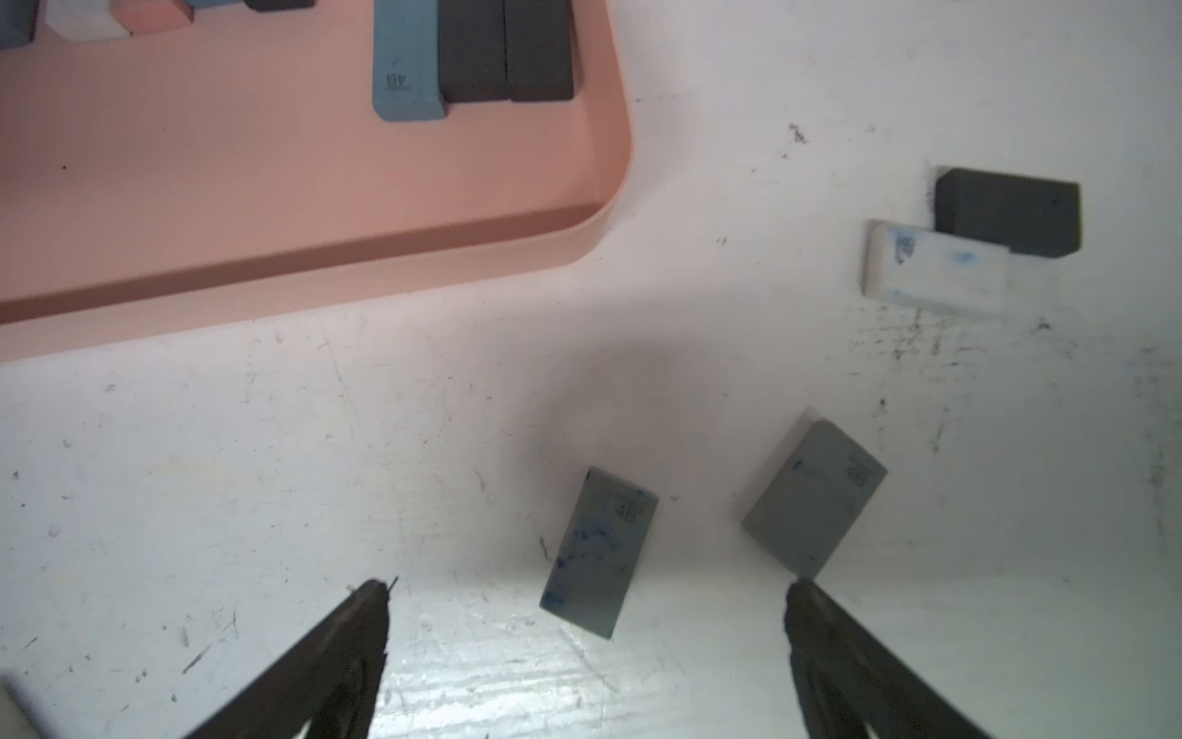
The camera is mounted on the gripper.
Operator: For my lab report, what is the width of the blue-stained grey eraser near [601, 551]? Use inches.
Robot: 1.0
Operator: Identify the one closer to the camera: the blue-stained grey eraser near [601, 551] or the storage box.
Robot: blue-stained grey eraser
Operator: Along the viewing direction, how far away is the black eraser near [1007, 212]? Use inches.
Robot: 5.9
